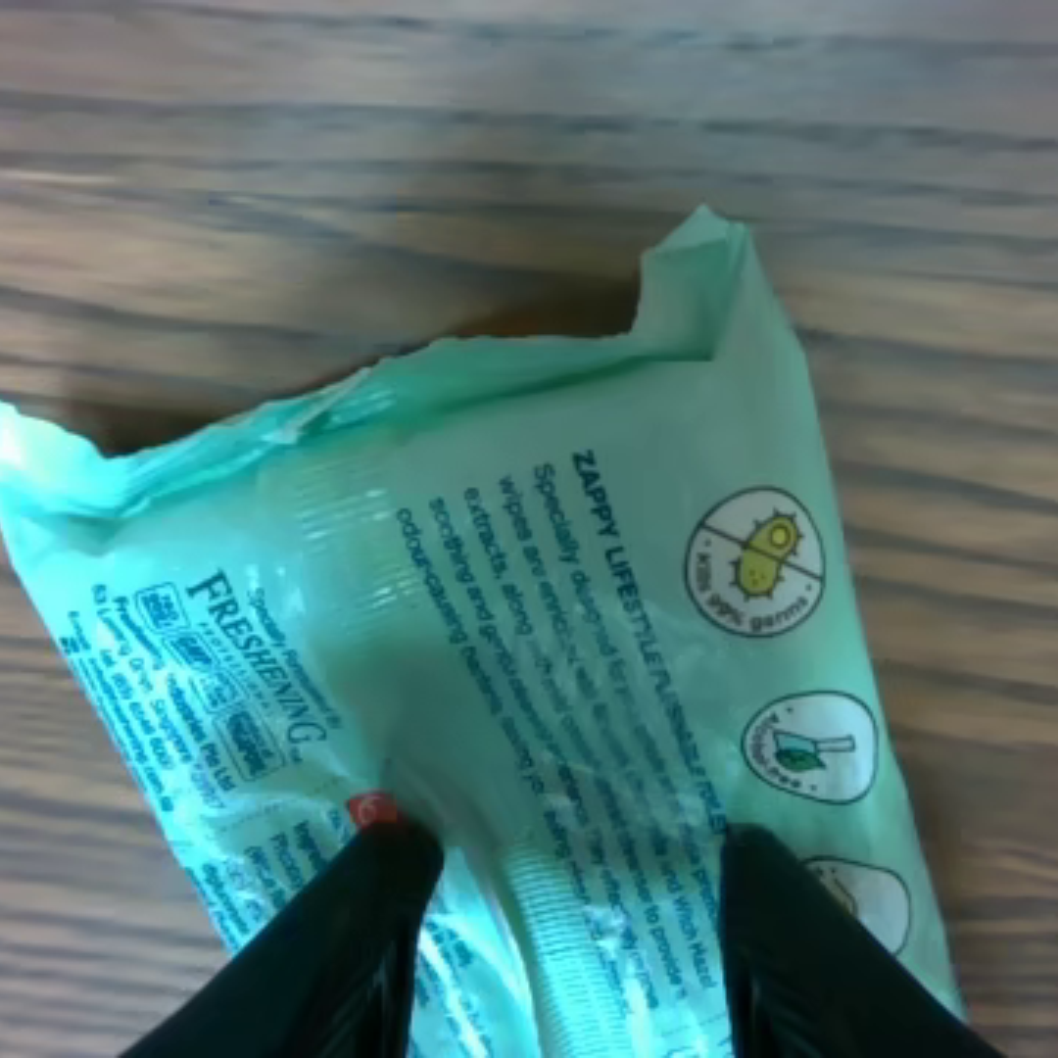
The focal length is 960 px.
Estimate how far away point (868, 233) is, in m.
0.099
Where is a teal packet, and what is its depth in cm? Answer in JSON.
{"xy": [451, 601], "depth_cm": 9.0}
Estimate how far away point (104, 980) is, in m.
0.123
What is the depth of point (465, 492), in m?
0.088
